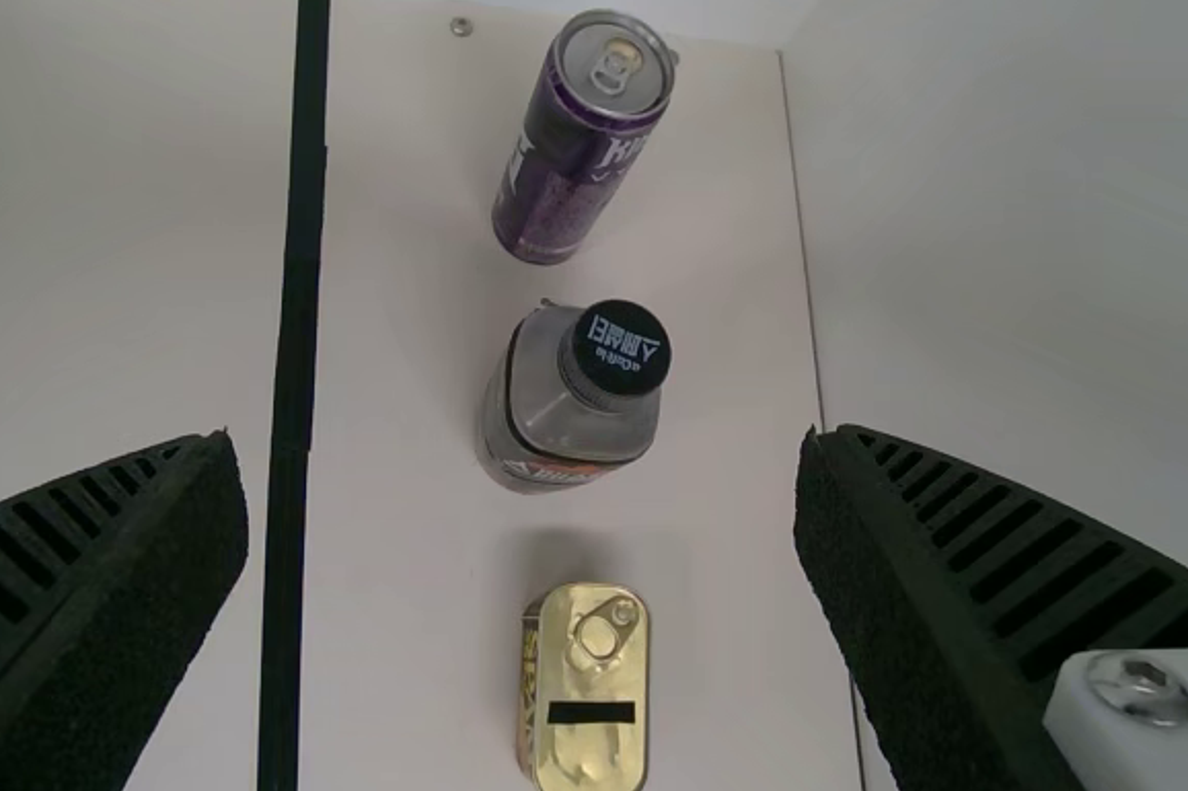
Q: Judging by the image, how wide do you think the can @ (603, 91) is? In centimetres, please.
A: 5.4 cm
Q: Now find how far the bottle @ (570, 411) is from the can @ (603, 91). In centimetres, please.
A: 13.9 cm
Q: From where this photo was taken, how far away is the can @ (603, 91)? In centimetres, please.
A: 34.3 cm
